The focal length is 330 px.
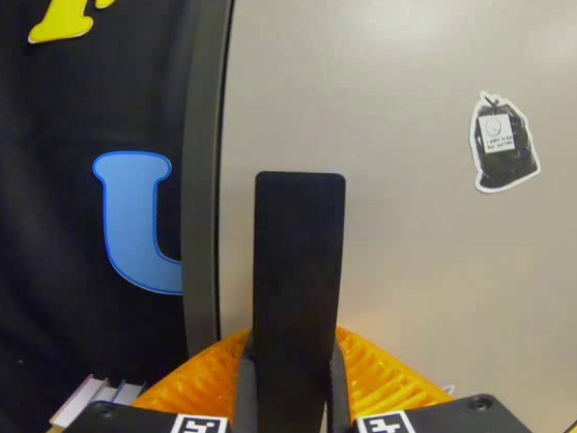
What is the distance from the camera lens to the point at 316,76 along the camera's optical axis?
0.510 ft

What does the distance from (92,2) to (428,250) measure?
79.6cm

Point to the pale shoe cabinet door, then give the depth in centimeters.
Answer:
[451,142], 15.6 centimeters

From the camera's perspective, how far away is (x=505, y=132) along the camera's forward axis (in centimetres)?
15.7

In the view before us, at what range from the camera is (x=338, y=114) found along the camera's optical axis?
0.16 metres

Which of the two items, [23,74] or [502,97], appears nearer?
[502,97]

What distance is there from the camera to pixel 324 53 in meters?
0.15

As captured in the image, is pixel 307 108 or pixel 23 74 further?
pixel 23 74

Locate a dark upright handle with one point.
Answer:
(296, 286)

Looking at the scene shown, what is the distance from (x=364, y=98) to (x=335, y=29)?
0.05 m

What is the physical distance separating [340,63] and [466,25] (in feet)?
0.30

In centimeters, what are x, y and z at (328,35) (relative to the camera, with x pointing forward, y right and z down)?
(15.3, 2.2, -11.0)

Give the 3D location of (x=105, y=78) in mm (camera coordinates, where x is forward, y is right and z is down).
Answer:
(496, -343, -279)

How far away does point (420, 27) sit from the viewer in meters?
0.15

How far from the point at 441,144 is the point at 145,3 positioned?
0.66 meters

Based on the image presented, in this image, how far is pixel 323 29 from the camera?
0.499 feet

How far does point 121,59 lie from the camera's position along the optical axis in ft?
1.62

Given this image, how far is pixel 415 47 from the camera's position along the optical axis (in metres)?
0.15
